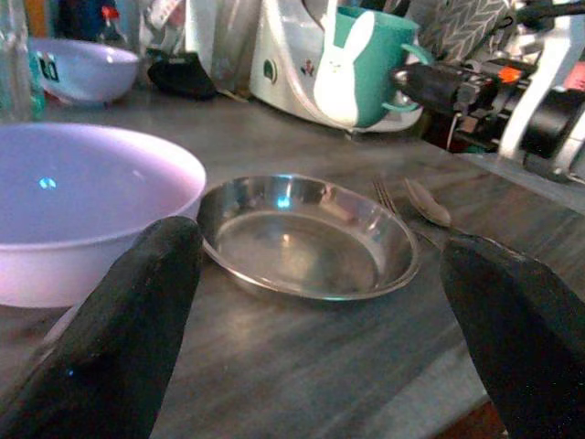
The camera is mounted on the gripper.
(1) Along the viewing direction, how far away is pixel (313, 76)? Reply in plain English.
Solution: From the lens, pixel (313, 76) is about 52.7 centimeters away.
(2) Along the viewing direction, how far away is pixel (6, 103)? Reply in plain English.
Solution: From the lens, pixel (6, 103) is about 30.7 centimeters away.
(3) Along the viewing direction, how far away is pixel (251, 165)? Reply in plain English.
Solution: From the lens, pixel (251, 165) is about 39.3 centimeters away.
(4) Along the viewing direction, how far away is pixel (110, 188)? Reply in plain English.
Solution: From the lens, pixel (110, 188) is about 23.4 centimeters away.
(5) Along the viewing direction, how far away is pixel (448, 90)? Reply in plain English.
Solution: From the lens, pixel (448, 90) is about 26.6 centimeters away.
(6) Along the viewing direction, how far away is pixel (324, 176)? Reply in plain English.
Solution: From the lens, pixel (324, 176) is about 39.9 centimeters away.
